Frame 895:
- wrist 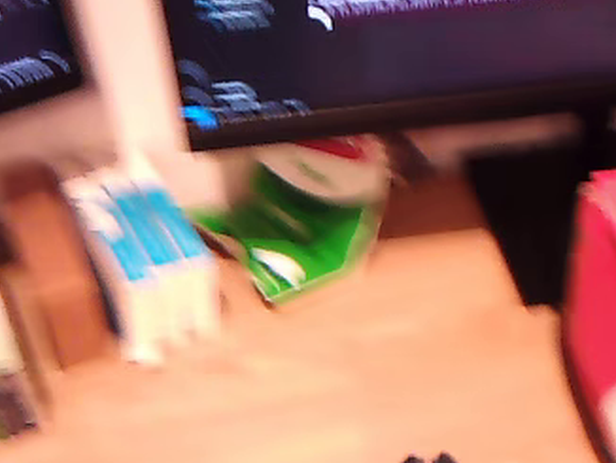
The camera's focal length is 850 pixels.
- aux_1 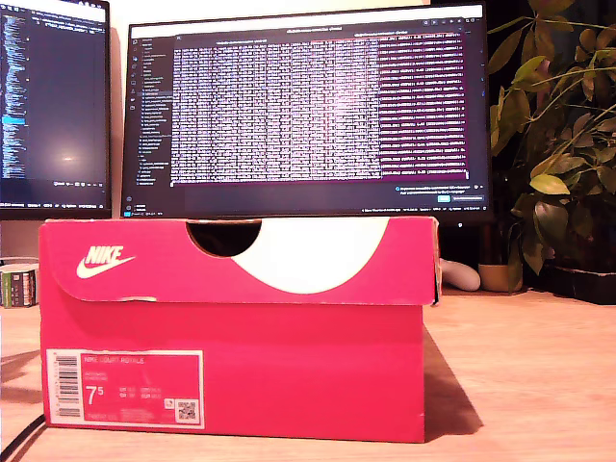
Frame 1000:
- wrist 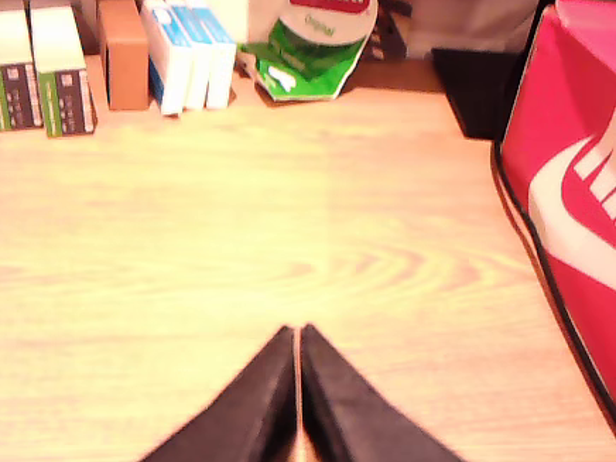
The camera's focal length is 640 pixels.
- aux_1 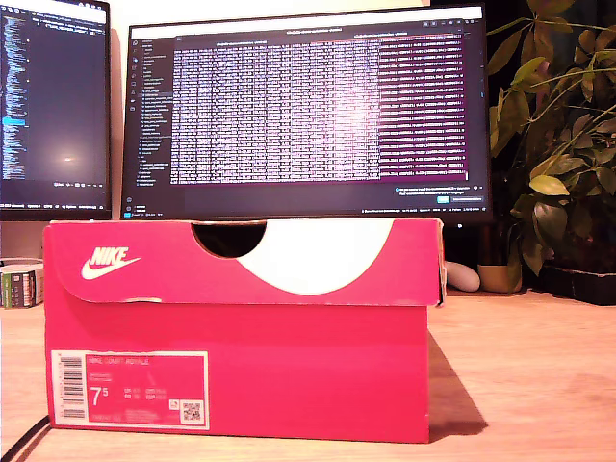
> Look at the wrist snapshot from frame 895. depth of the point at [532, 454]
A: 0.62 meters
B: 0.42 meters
B
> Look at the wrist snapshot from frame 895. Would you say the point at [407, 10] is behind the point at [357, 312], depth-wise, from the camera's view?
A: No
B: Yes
A
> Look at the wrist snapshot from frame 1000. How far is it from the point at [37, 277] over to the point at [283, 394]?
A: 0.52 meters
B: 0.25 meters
B
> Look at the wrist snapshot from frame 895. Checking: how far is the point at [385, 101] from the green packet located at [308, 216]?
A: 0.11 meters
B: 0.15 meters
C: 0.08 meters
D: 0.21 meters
B
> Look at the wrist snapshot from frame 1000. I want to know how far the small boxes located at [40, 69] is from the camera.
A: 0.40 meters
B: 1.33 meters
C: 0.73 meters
A
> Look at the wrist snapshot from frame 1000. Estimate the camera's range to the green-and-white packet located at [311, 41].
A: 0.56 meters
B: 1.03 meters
A
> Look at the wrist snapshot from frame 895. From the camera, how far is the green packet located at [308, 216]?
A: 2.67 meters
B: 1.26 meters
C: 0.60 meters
C
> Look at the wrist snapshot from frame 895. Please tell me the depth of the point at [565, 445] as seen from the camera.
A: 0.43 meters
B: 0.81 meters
A
